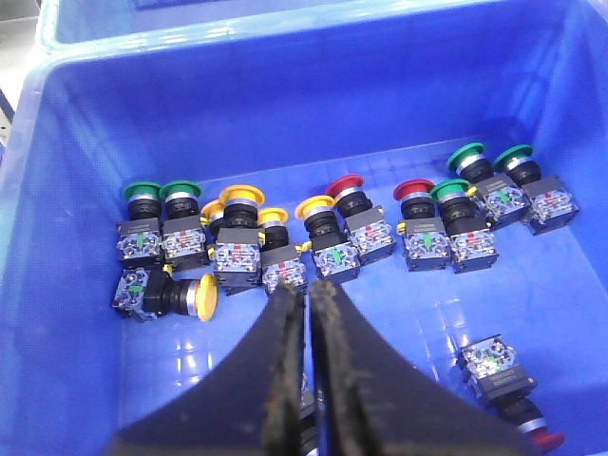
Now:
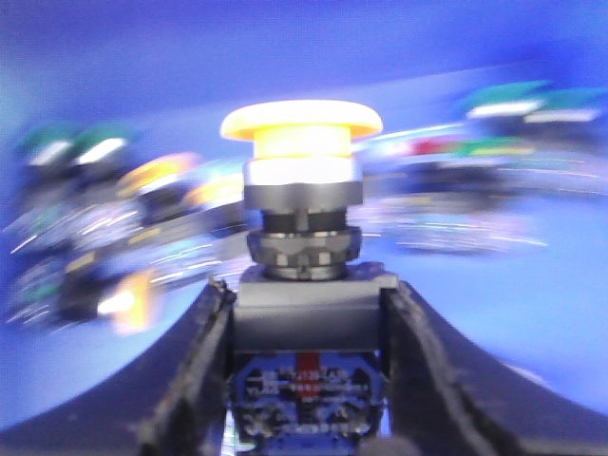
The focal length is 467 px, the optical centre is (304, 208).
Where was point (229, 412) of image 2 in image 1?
moved
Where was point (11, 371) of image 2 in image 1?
[105, 354]
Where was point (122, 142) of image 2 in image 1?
[188, 195]
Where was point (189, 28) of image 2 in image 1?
[241, 110]
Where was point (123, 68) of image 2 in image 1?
[195, 139]
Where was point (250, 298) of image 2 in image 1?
moved
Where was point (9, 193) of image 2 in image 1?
[111, 227]
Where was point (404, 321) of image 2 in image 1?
on the gripper
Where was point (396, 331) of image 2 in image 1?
on the gripper
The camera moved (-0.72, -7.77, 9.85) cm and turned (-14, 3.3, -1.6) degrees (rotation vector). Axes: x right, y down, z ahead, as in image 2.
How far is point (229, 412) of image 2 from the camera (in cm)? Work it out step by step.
Match in image 1: it moved, so can't triangulate
Estimated depth ≈ 10.3 cm
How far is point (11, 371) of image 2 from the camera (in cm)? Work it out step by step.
Match in image 1: (105, 354)
Lens distortion: small
Without the rotation = (105, 354) rotated by (14, -3.3, 1.6) degrees = (79, 232)
Shift in y = 232 − 371 = -139 px
Pixels from centre = 232 − 208 = 24 px
Depth = (focal length × move down − pixels from centre × move ahead) ÷ shift = (467 × (-7.77) − 24 × 9.85) ÷ (-139) = (-3628.59 − 236.4) ÷ (-139) = -3864.99 ÷ (-139) = 27.8 cm
